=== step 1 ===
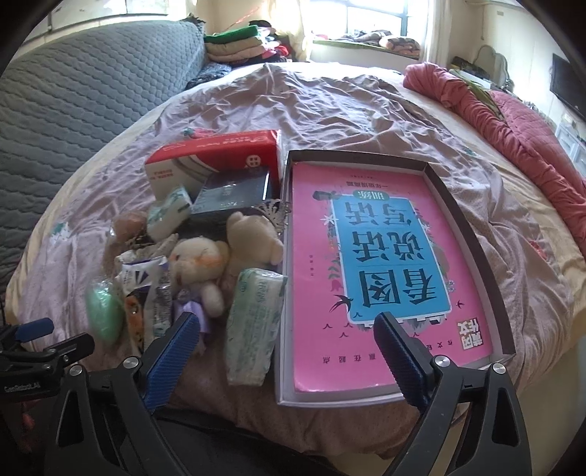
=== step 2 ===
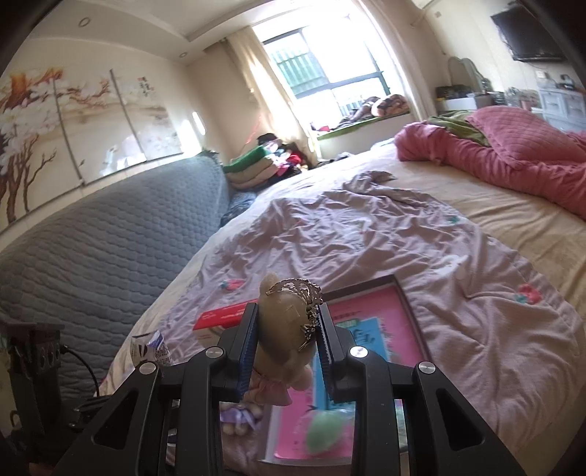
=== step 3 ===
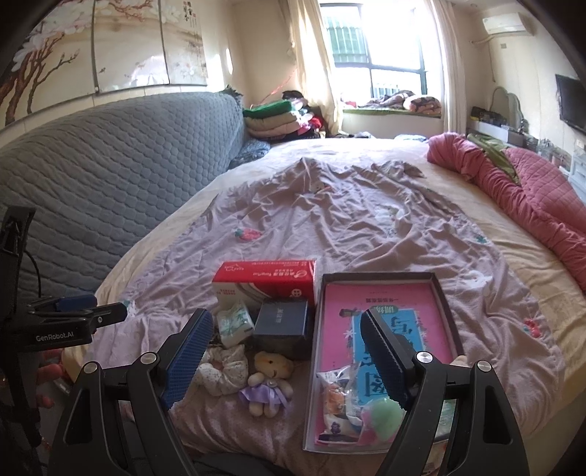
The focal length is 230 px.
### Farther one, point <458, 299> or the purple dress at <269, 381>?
point <458, 299>

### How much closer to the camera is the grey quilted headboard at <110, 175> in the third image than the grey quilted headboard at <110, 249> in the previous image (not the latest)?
142 millimetres

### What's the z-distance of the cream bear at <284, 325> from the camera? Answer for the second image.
107 millimetres

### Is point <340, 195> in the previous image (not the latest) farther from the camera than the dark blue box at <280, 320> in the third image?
yes

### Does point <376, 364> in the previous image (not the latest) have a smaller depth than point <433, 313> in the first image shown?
yes

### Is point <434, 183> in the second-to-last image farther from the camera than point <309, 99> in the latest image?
no

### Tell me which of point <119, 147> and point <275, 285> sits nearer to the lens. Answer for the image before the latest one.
point <275, 285>

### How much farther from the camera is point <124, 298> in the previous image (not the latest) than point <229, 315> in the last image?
351 millimetres

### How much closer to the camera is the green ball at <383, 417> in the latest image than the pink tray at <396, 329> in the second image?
120 millimetres

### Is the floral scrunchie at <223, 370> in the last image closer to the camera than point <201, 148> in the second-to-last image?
yes

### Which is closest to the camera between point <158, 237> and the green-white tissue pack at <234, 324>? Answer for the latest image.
the green-white tissue pack at <234, 324>

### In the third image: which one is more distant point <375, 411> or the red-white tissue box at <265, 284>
the red-white tissue box at <265, 284>

